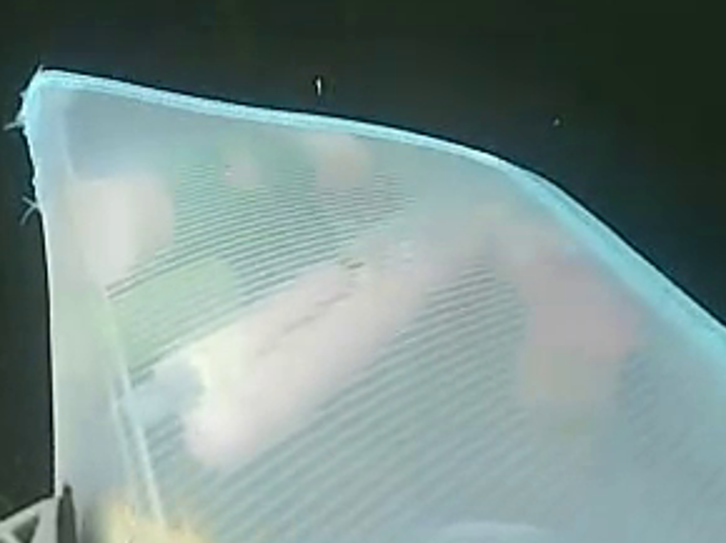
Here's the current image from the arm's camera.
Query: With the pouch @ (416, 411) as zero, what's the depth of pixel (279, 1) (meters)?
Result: 0.100 m.
